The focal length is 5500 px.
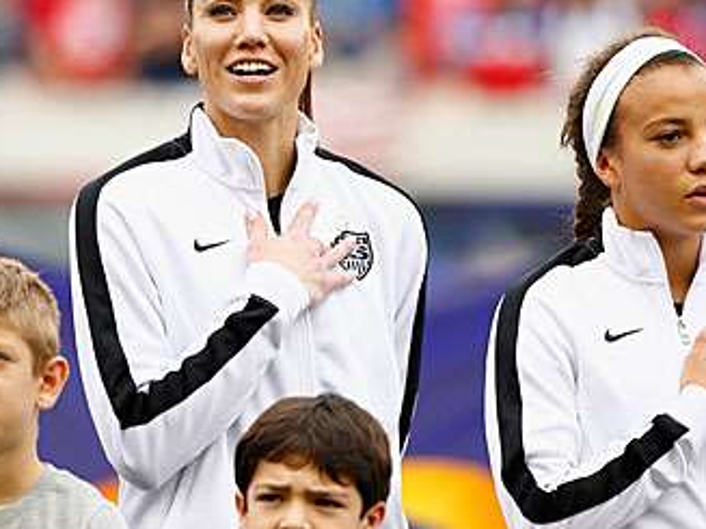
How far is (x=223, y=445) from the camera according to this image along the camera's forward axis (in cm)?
1125

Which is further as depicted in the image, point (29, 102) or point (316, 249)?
point (29, 102)

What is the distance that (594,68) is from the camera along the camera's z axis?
11.8 meters

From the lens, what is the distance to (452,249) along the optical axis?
29.7 m

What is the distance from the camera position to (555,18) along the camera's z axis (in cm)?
3046

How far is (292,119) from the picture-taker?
11822mm

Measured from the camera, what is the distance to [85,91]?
31.2 metres

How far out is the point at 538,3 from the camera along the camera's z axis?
1203 inches

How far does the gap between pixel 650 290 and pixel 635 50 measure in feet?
1.71

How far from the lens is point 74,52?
103 ft

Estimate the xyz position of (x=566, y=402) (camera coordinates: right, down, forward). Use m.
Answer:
(0.43, 0.28, 11.18)

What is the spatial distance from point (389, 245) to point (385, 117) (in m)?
18.5

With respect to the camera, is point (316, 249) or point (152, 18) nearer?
point (316, 249)

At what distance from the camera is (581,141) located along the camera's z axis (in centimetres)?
1186

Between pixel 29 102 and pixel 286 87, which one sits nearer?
pixel 286 87

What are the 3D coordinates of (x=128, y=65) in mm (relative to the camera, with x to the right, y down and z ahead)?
(-1266, -1120, 30975)

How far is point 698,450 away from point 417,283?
3.85ft

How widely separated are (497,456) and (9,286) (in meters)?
1.17

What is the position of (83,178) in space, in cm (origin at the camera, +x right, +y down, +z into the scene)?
(-154, -49, 3131)

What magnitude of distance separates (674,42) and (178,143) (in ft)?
3.56

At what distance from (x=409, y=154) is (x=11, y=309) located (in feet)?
64.7
